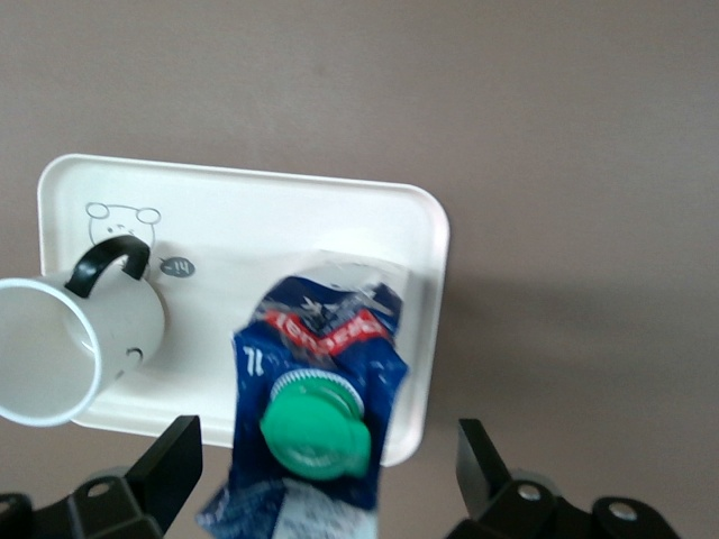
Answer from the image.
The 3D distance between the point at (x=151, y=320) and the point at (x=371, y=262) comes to 17.0 cm.
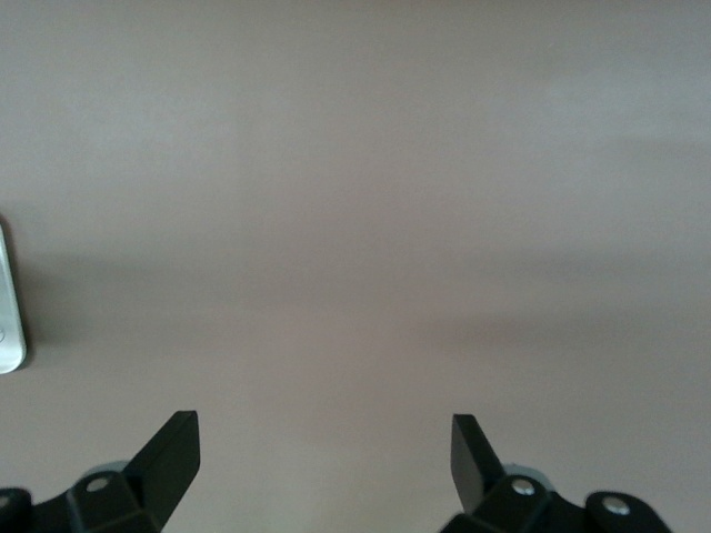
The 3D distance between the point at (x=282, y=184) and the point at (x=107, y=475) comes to 43.1 cm.
